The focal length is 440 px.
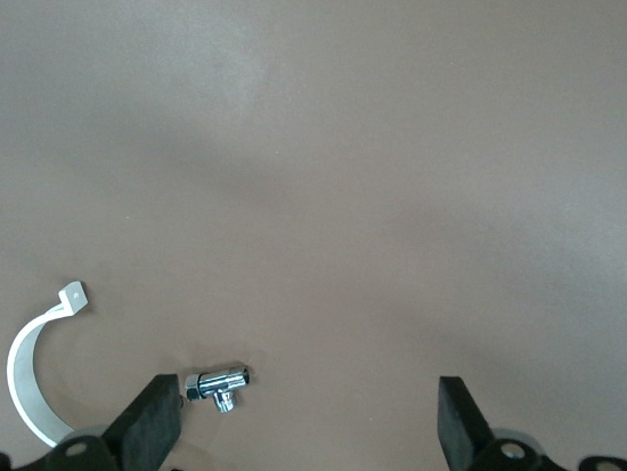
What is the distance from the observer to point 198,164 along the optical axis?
40.0 cm

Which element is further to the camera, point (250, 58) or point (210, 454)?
point (210, 454)

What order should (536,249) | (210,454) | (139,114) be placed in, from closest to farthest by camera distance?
(536,249) < (139,114) < (210,454)

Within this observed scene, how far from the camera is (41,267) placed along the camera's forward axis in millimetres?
442

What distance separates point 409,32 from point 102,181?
0.303 meters

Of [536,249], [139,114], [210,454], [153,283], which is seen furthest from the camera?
[210,454]

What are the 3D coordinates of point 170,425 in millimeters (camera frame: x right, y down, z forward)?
(-47, 62, 147)

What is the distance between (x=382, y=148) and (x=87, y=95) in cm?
26.7

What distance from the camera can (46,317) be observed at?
42.7 centimetres

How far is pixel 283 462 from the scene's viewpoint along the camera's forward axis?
44.9 cm

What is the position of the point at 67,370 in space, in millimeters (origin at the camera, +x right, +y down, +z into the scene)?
(-250, 138, 462)

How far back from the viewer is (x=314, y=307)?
41.1 cm

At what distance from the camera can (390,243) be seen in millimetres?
390

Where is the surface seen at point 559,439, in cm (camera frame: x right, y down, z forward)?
(23.3, 19.4, 40.5)

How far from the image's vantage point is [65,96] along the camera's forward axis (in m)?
0.405

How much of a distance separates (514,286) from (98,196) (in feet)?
1.274

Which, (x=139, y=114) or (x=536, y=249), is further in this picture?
(x=139, y=114)

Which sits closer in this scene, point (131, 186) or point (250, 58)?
point (250, 58)

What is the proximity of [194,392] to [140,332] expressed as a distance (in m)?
0.081

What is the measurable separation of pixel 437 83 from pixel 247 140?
0.168 m

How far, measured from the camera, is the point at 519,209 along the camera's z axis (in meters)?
0.369

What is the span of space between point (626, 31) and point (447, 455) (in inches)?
14.35

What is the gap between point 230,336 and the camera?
16.88 inches
